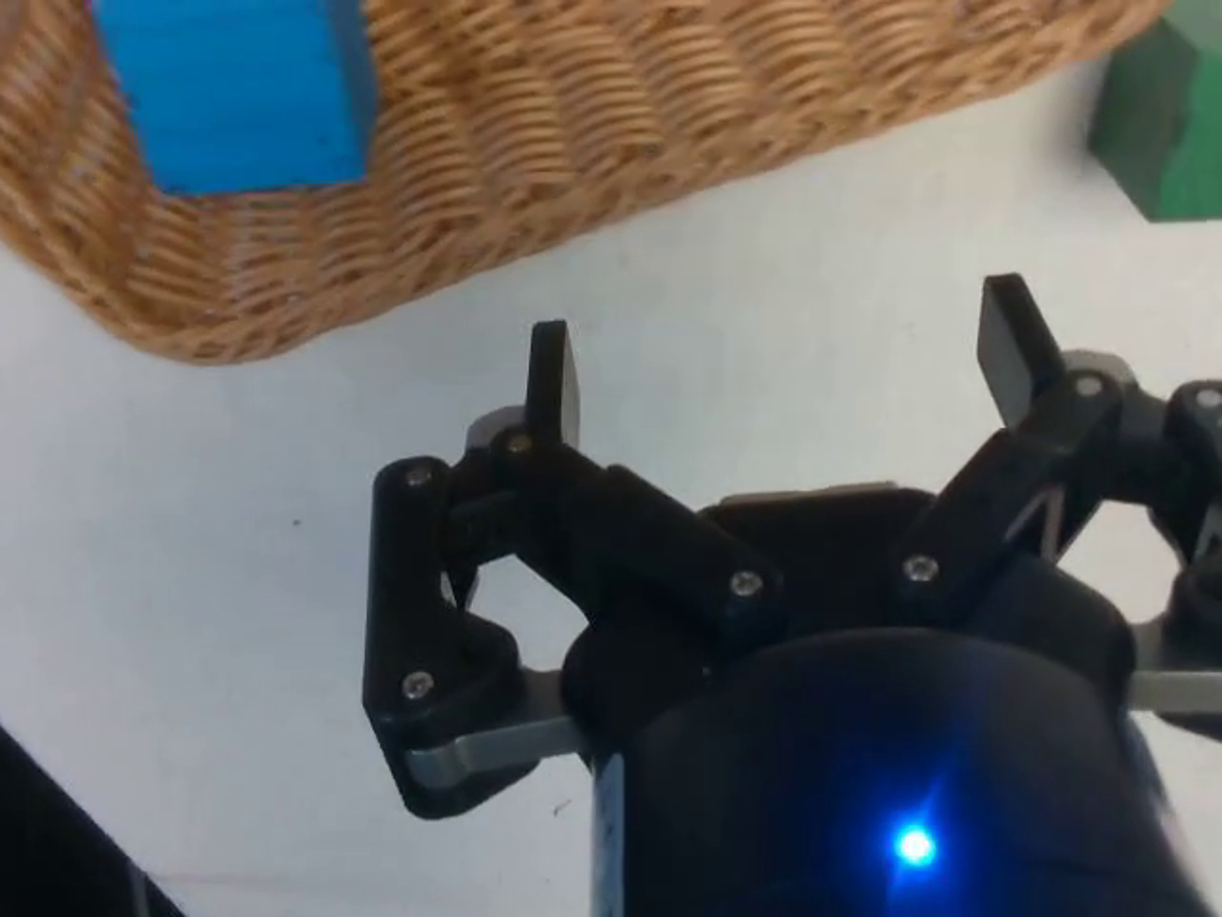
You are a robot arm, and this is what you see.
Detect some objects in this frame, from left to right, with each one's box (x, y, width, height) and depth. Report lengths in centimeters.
- wicker basket: [0, 0, 1167, 363], 31.1 cm
- blue block: [95, 0, 283, 193], 26.6 cm
- green block: [1090, 0, 132, 222], 31.2 cm

